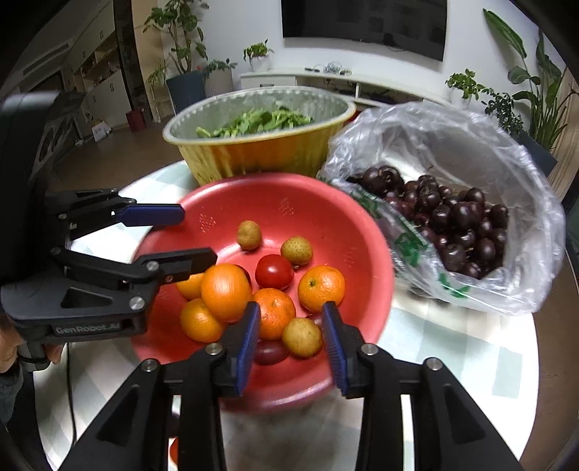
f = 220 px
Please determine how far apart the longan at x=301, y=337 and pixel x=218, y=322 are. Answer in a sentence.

Between the longan at x=301, y=337 and pixel x=218, y=322, the distance is 6.1 centimetres.

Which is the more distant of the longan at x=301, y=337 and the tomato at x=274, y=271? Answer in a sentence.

Comparing the longan at x=301, y=337 with the tomato at x=274, y=271, the object at greater depth is the tomato.

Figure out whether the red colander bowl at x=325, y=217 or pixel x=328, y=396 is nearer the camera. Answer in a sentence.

Of pixel x=328, y=396 and the red colander bowl at x=325, y=217, nearest the camera position is pixel x=328, y=396.

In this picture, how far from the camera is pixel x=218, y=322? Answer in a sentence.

Measured from the camera, pixel x=218, y=322 is 14.9 centimetres away.

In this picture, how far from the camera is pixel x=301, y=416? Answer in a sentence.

The distance between the lens and pixel x=301, y=416 is 12.8 centimetres.

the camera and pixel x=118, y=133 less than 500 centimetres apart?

Yes.

